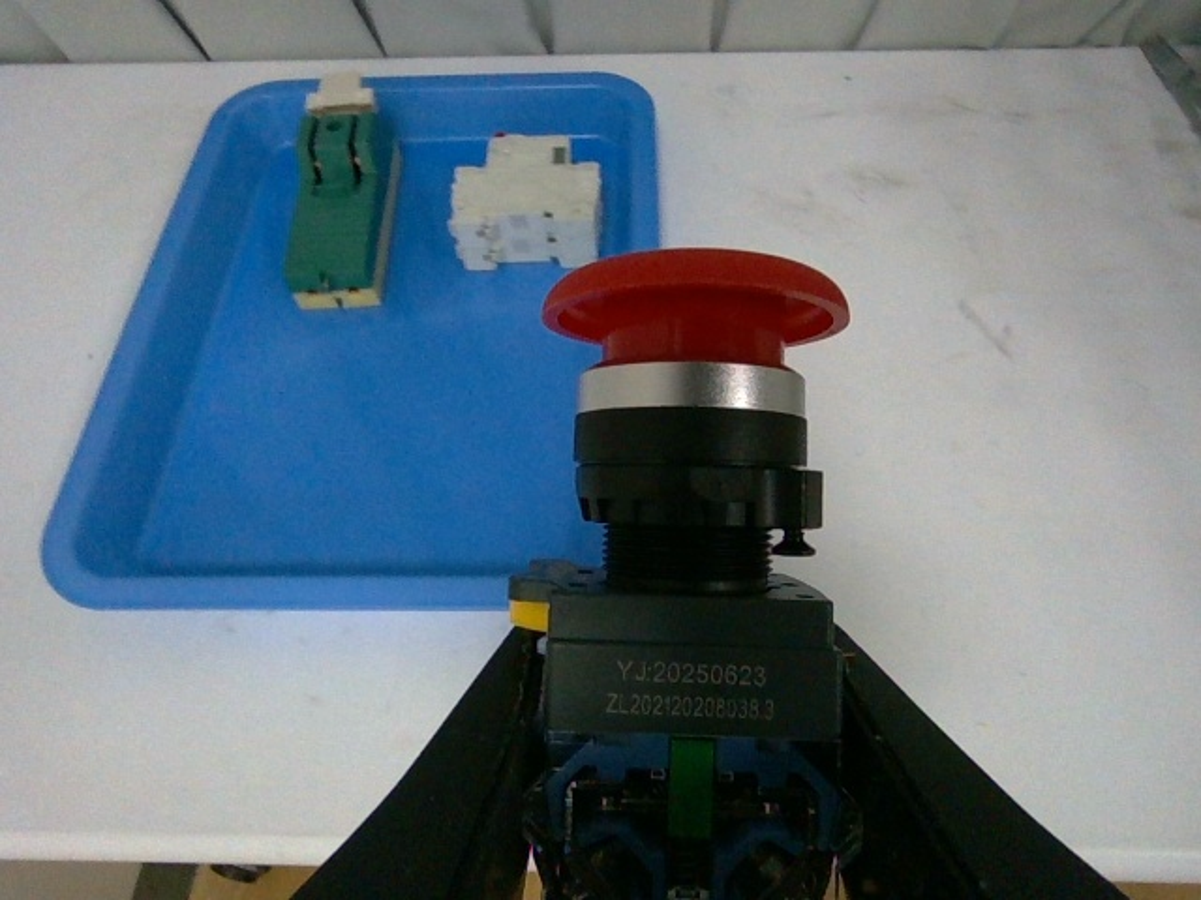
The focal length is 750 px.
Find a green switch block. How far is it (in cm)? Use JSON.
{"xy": [348, 158], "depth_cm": 41.4}
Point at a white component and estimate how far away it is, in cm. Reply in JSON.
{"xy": [528, 207], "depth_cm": 38.9}
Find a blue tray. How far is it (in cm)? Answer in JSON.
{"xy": [276, 458], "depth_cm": 36.7}
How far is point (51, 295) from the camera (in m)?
0.424
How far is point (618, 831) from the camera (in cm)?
7.5
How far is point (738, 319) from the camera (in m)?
0.079
